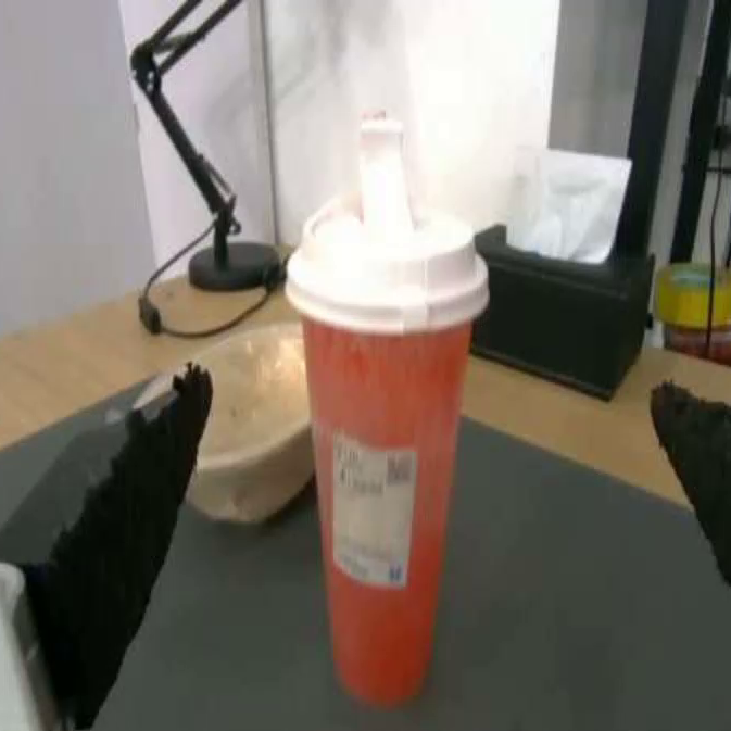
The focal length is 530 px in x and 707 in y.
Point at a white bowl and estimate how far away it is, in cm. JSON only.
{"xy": [231, 465], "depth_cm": 33.0}
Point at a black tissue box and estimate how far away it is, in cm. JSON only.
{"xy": [565, 322], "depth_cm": 55.6}
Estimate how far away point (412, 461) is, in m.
0.227
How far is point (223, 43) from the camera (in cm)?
94.2
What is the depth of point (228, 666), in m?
0.306
